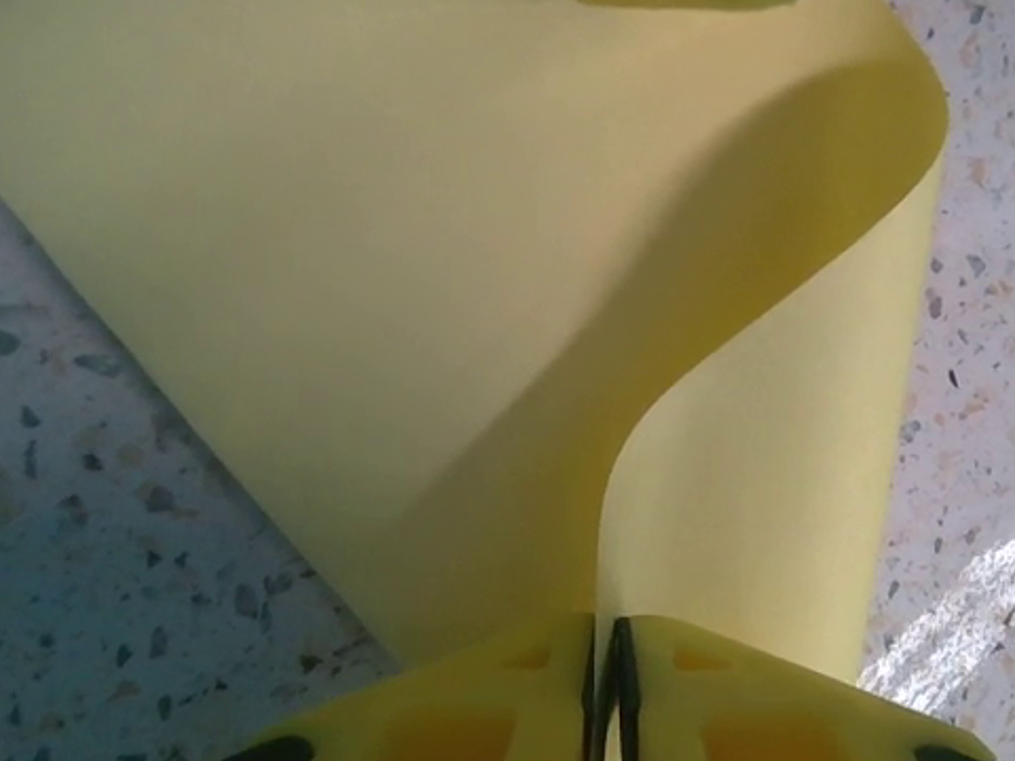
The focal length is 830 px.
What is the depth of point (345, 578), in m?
0.090
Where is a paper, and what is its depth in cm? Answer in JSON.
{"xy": [502, 267], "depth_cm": 9.4}
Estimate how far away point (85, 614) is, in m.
0.082
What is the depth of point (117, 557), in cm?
8.2
